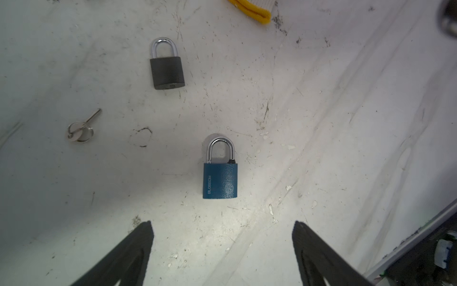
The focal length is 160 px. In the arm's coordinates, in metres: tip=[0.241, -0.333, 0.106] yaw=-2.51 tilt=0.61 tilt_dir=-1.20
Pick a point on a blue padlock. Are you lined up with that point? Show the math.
Blue padlock: at (220, 180)
Spot straight below the gripper: (209, 199)
Offset right in the picture ≈ 0.010 m
Offset up in the picture ≈ 0.022 m
Picture right, in the arm's axes = (cos(yaw), sin(yaw)) = (cos(-2.51), sin(-2.51)) = (-0.807, -0.590)
Picture up, in the arm's axes = (-sin(yaw), cos(yaw)) = (0.590, -0.807)
Move = offset right × picture right + offset up × picture up = 0.010 × (-0.807, -0.590) + 0.022 × (0.590, -0.807) = (0.005, -0.024) m
New position = tip + move = (0.241, -0.333) + (0.005, -0.024) = (0.246, -0.357) m
Length of the move = √(0.005² + (-0.024)²) = 0.025 m
Lined up (within 0.02 m)? 0.025 ≥ 0.02, so no
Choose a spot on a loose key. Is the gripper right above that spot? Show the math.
Loose key: at (80, 130)
Spot straight below the gripper: (209, 199)
Offset right in the picture ≈ -0.129 m
Offset up in the picture ≈ 0.069 m
Picture right, in the arm's axes = (cos(yaw), sin(yaw)) = (cos(-2.51), sin(-2.51)) = (-0.807, -0.590)
Picture up, in the arm's axes = (-sin(yaw), cos(yaw)) = (0.590, -0.807)
Move = offset right × picture right + offset up × picture up = -0.129 × (-0.807, -0.590) + 0.069 × (0.590, -0.807) = (0.145, 0.020) m
New position = tip + move = (0.241, -0.333) + (0.145, 0.020) = (0.386, -0.313) m
Length of the move = √(0.145² + 0.020²) = 0.146 m
Lined up (within 0.02 m)? 0.146 ≥ 0.02, so no
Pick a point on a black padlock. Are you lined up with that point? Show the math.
Black padlock: at (167, 72)
Spot straight below the gripper: (209, 199)
Offset right in the picture ≈ -0.046 m
Offset up in the picture ≈ 0.127 m
Picture right, in the arm's axes = (cos(yaw), sin(yaw)) = (cos(-2.51), sin(-2.51)) = (-0.807, -0.590)
Picture up, in the arm's axes = (-sin(yaw), cos(yaw)) = (0.590, -0.807)
Move = offset right × picture right + offset up × picture up = -0.046 × (-0.807, -0.590) + 0.127 × (0.590, -0.807) = (0.112, -0.075) m
New position = tip + move = (0.241, -0.333) + (0.112, -0.075) = (0.353, -0.408) m
Length of the move = √(0.112² + (-0.075)²) = 0.135 m
Lined up (within 0.02 m)? 0.135 ≥ 0.02, so no
